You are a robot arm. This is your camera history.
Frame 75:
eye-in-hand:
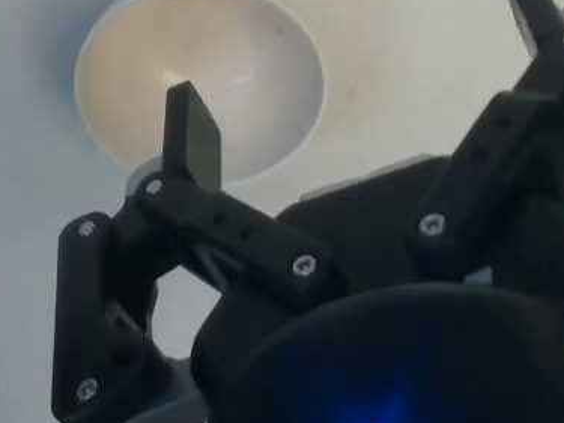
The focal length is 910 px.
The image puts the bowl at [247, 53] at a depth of 466 millimetres.
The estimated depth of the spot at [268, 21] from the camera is 452 millimetres.
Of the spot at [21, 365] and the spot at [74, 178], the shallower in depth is the spot at [74, 178].
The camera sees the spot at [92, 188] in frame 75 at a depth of 534 millimetres.
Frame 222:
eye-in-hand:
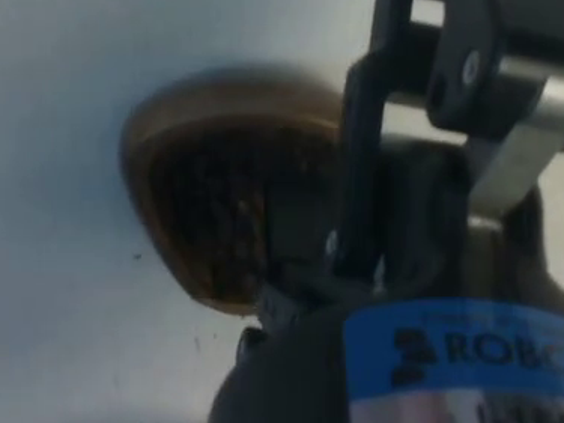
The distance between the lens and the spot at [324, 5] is 270 millimetres.
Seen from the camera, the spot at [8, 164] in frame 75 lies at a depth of 518 millimetres.
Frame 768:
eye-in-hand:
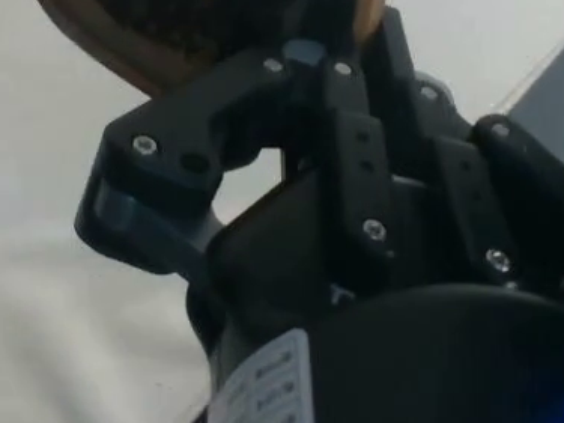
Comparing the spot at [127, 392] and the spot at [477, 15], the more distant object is the spot at [127, 392].
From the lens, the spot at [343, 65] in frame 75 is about 484 millimetres away.
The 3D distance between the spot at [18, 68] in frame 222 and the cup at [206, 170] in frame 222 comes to 66 millimetres.
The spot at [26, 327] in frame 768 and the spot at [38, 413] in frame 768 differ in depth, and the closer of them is the spot at [26, 327] in frame 768.
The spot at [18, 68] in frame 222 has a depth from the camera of 274 millimetres.
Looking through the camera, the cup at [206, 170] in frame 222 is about 291 millimetres away.
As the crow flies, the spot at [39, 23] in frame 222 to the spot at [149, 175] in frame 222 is 55 millimetres.
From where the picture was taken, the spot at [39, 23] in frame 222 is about 265 millimetres away.
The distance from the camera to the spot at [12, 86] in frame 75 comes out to 481 millimetres.
